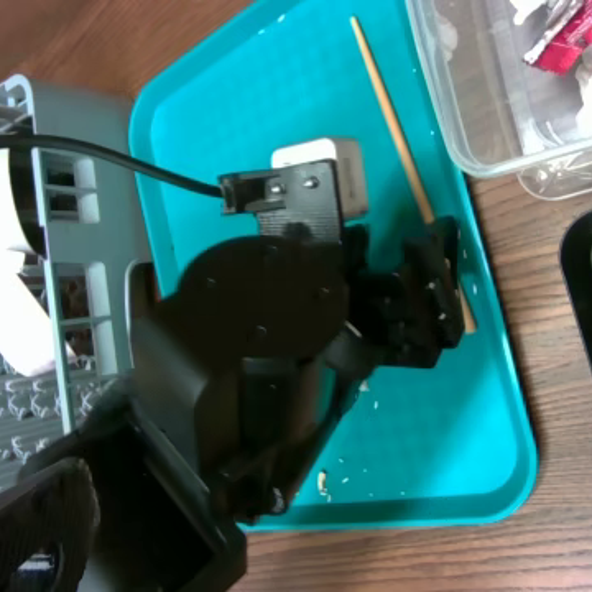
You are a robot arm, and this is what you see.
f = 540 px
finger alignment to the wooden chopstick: 3.0 cm right / 2.4 cm up.
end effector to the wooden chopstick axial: 31.7 cm.
